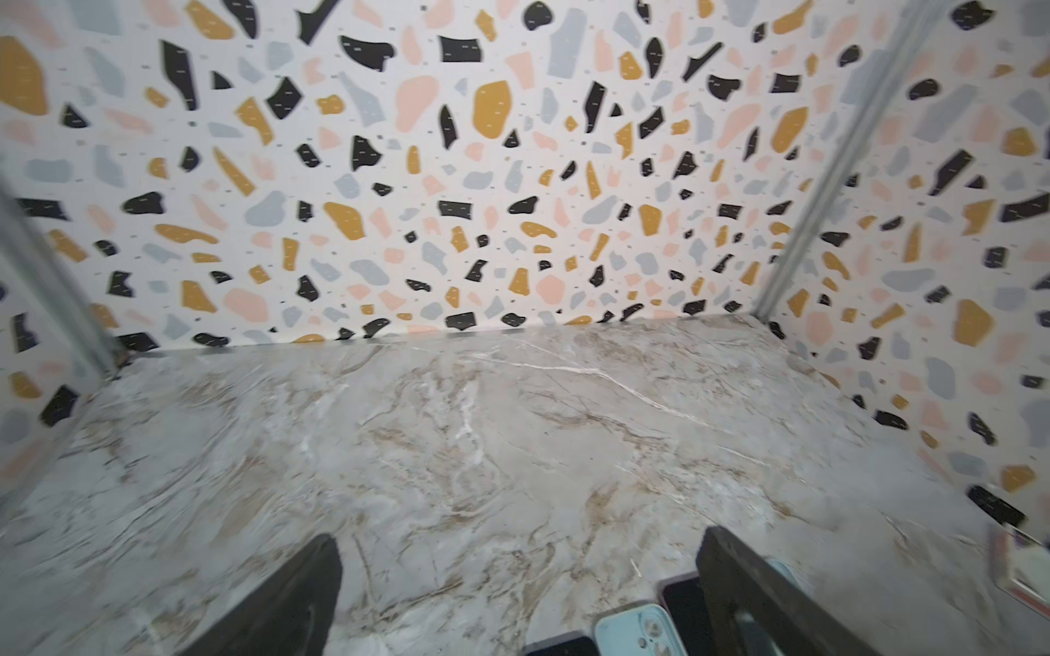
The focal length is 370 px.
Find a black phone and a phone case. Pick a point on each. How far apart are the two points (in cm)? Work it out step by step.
Black phone: pixel (683, 602), depth ~ 36.5 cm
Phone case: pixel (636, 632), depth ~ 34.1 cm
Offset across the image ~ 5.6 cm
Depth offset = 36.5 - 34.1 = 2.4 cm
Total distance = sqrt(offset across the image**2 + depth offset**2) = sqrt(5.6**2 + 2.4**2) = 6.1 cm
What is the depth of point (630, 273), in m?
0.71
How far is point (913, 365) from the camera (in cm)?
59.4
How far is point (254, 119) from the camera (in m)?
0.45
